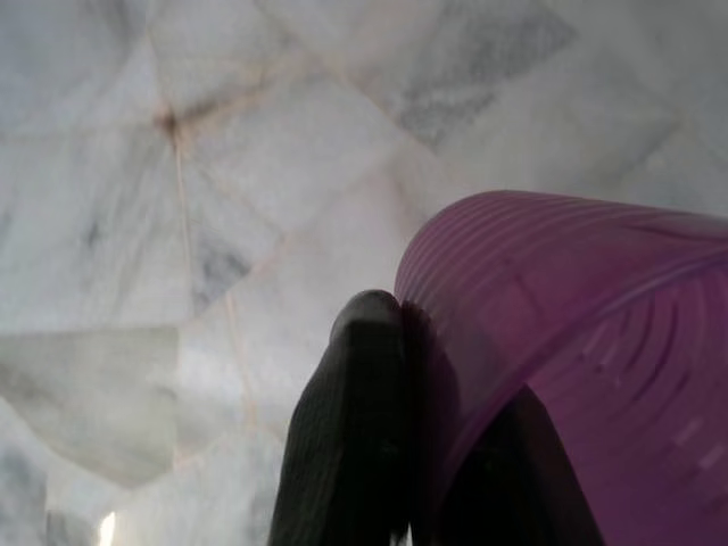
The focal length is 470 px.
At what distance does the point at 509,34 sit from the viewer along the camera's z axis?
666 millimetres

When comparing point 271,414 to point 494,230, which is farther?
point 271,414

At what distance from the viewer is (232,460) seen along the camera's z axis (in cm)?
71.8

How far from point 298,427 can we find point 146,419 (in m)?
0.802

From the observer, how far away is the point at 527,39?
66.9 cm

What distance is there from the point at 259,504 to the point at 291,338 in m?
0.268

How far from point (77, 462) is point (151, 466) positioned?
145 mm

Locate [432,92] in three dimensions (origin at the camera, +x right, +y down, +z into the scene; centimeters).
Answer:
(9.4, -26.0, 66.7)

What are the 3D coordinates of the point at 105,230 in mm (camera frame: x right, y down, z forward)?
(-437, -69, 760)

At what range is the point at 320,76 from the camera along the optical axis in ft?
2.286

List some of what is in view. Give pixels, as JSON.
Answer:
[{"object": "purple ribbed cup", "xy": [568, 342]}]

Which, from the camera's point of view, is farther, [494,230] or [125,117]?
[125,117]

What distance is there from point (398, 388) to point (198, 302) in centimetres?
71.2

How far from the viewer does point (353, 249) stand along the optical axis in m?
0.679

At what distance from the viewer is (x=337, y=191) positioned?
26.87 inches

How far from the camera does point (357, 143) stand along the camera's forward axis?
2.230ft

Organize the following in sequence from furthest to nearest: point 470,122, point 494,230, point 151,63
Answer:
point 151,63
point 470,122
point 494,230

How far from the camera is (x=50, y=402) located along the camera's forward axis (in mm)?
789
